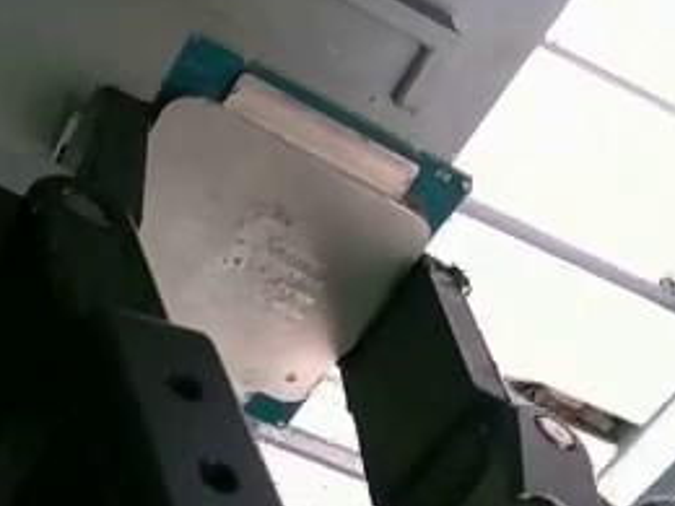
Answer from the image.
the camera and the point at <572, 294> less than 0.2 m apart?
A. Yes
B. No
B.
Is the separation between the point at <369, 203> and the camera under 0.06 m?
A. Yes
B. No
B.
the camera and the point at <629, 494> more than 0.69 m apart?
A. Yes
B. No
B.
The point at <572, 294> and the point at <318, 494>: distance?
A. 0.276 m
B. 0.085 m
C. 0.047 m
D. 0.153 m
B.
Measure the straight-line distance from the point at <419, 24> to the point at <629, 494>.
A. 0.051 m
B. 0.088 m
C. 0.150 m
C.
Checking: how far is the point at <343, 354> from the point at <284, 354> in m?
0.009 m
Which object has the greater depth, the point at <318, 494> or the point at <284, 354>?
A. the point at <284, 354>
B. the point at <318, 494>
B.
